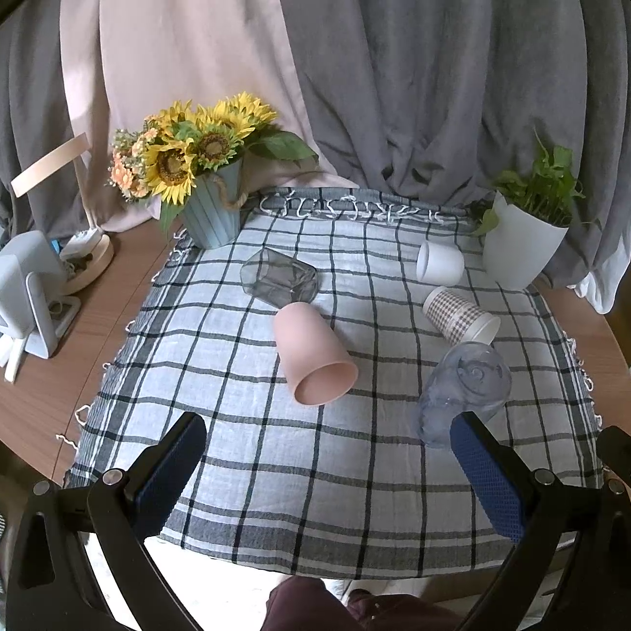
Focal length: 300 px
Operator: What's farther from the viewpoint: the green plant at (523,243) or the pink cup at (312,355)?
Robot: Looks like the green plant.
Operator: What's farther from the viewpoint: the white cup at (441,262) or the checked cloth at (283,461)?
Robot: Looks like the white cup.
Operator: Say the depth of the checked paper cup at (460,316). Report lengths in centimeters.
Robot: 34.6 centimeters, roughly.
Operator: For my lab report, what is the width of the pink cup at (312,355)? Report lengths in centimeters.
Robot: That'd be about 7.0 centimeters.
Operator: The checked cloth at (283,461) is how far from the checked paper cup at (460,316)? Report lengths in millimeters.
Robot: Around 269 millimeters, point to point.
